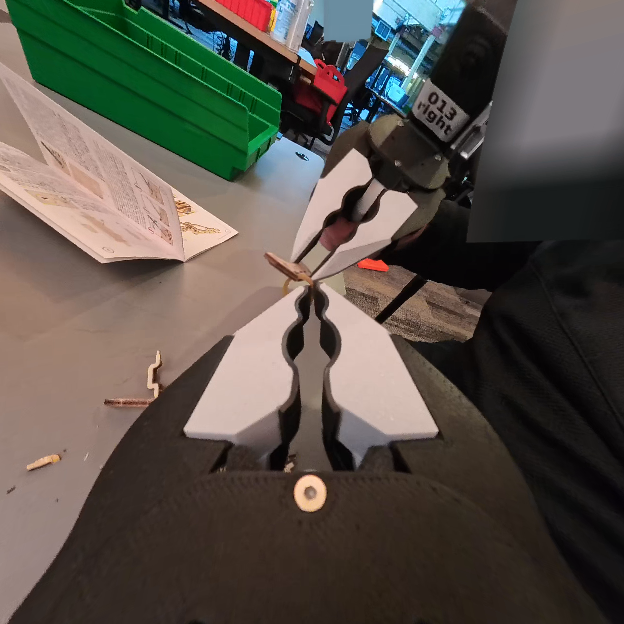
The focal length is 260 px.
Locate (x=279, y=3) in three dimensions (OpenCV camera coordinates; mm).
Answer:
(-154, -1459, 1238)

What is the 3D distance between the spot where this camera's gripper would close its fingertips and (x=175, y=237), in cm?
15.6

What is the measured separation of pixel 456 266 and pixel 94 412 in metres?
0.380

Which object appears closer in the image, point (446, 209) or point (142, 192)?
point (142, 192)

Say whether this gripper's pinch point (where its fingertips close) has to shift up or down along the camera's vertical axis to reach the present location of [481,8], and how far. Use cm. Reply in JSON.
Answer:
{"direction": "up", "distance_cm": 13.8}

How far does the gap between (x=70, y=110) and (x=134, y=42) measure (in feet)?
0.405

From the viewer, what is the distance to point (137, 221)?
0.248 metres

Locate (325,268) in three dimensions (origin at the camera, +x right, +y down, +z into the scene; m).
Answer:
(0.008, -0.027, 0.166)

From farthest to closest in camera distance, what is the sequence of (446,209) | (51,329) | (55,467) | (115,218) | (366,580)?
(446,209)
(115,218)
(51,329)
(55,467)
(366,580)

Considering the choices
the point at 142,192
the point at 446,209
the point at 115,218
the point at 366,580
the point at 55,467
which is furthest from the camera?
the point at 446,209

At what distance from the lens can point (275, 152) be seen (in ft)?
1.856

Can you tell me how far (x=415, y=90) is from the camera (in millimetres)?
4822

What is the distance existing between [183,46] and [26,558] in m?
0.651

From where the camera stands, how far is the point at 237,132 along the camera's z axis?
0.343 meters

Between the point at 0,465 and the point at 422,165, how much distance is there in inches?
12.09

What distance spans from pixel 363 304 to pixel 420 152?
4.587 ft

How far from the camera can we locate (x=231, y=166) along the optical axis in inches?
14.86

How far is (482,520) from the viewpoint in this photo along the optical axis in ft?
0.151

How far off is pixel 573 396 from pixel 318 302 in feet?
0.623

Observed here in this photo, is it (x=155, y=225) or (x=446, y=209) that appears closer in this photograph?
(x=155, y=225)

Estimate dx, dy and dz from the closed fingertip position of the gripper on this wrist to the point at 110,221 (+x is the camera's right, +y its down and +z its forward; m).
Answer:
(-0.168, -0.060, 0.067)

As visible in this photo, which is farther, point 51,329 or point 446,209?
point 446,209

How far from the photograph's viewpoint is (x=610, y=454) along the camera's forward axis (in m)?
0.153

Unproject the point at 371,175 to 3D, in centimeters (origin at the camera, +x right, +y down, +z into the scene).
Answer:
(4.3, -9.9, 19.0)

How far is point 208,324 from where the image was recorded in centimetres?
22.4

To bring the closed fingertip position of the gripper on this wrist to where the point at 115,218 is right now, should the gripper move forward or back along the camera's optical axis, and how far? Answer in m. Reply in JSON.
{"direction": "forward", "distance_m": 0.081}

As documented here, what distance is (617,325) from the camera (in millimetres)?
176
